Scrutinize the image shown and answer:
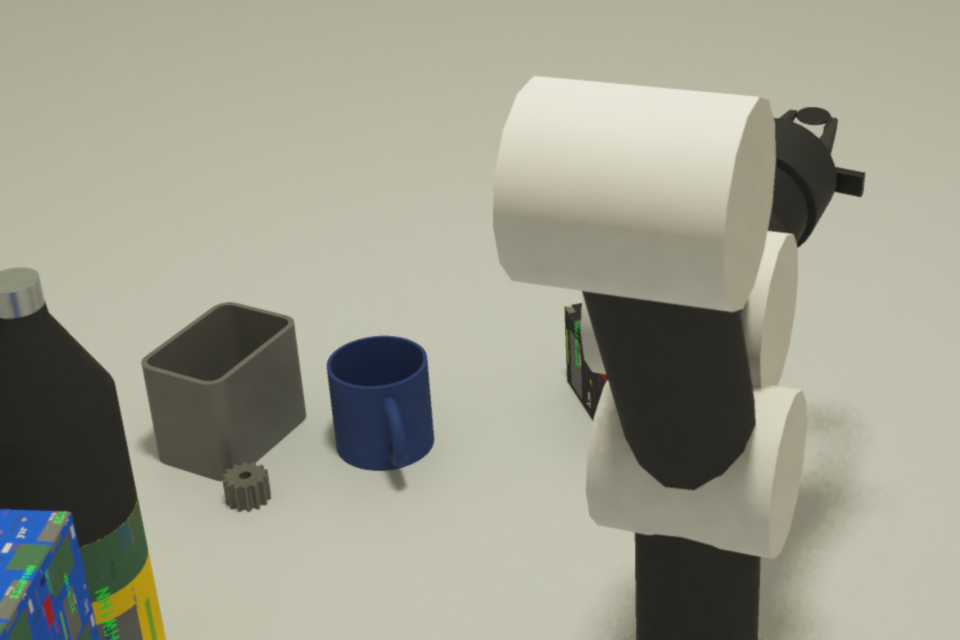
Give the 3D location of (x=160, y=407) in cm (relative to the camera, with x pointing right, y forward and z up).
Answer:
(-24.6, 126.8, -6.7)

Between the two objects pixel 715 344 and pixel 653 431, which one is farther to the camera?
pixel 653 431

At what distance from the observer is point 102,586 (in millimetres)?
974

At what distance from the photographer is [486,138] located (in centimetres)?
181.4

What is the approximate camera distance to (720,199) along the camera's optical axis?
26.28 inches

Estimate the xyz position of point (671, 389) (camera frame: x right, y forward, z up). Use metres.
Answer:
(0.092, 0.794, -0.034)

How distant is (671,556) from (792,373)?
0.48m

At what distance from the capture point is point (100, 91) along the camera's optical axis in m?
2.00

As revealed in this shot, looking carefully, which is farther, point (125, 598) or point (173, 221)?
point (173, 221)

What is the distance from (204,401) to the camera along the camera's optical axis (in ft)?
4.06

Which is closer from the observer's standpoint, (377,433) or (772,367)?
(772,367)

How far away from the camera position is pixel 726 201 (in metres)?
0.67

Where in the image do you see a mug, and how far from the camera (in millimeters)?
[381,412], 1247 millimeters

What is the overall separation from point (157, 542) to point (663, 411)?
1.734 feet

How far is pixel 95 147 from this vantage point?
1.85 m

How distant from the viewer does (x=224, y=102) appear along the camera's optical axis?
1.95 metres

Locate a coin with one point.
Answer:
[813,116]

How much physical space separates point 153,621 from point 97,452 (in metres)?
0.14

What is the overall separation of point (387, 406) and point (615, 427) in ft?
1.21
